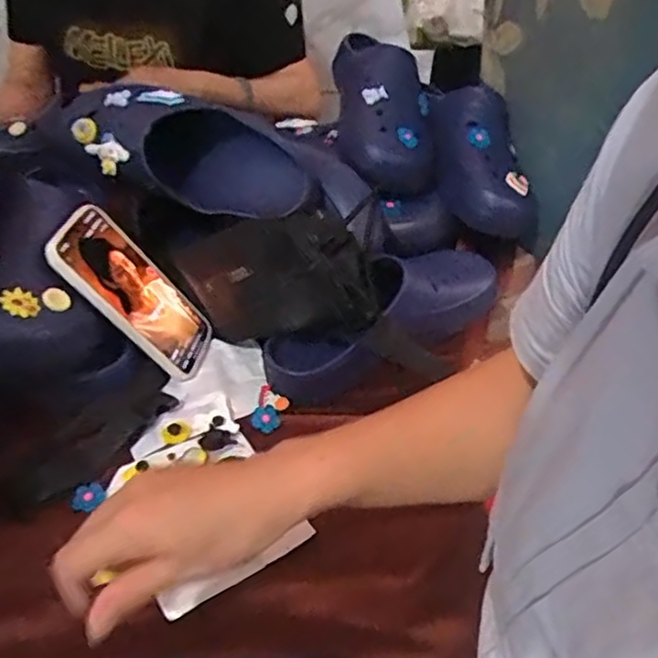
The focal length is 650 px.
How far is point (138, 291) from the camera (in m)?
0.582
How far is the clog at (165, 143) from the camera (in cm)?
66.5
